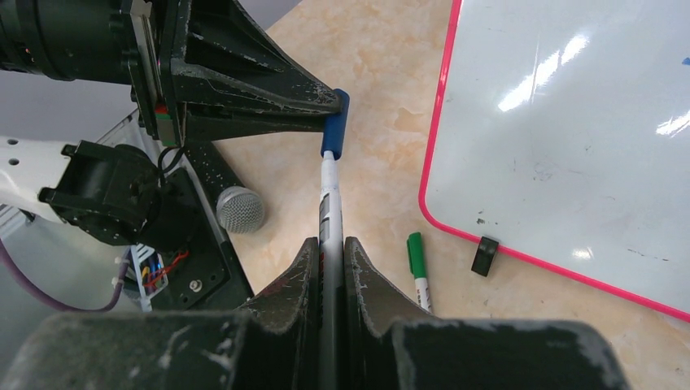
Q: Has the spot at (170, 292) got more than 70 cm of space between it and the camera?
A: nope
